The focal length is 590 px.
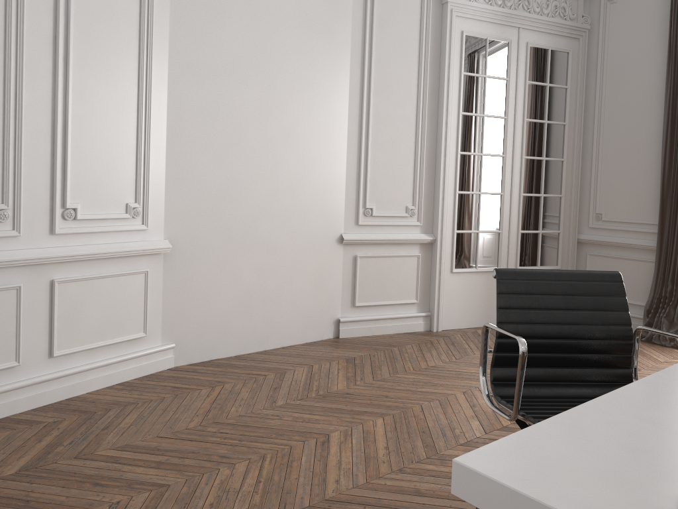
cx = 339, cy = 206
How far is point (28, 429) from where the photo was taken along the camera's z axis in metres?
2.74

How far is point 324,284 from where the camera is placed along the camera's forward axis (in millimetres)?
4490

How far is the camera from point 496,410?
1.90 m

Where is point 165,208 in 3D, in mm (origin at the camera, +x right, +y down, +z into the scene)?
(-1077, 9, 3639)

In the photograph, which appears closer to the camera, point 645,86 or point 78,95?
point 78,95

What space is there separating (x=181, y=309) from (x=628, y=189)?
13.1ft

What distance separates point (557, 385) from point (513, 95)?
3.58m

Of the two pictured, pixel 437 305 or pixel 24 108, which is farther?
pixel 437 305

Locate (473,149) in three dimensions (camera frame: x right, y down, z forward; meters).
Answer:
(1.15, -0.49, 5.00)

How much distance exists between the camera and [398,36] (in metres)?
4.70

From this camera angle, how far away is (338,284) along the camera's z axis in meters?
4.58

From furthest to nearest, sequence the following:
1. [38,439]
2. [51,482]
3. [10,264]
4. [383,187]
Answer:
[383,187]
[10,264]
[38,439]
[51,482]

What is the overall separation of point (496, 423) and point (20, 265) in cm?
254

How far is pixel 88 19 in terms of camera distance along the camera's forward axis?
10.3 feet

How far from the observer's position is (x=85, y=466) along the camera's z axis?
2414 millimetres

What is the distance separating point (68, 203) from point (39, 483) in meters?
1.39

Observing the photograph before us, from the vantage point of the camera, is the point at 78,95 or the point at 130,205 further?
the point at 130,205

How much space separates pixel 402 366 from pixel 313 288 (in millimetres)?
916

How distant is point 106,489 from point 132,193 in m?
1.70

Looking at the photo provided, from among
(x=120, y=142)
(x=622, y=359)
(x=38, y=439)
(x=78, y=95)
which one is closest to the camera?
(x=622, y=359)

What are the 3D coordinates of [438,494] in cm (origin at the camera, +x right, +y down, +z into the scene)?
(39, 113, 230)

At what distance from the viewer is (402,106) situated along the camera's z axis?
187 inches

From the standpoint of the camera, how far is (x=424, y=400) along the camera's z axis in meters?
3.31
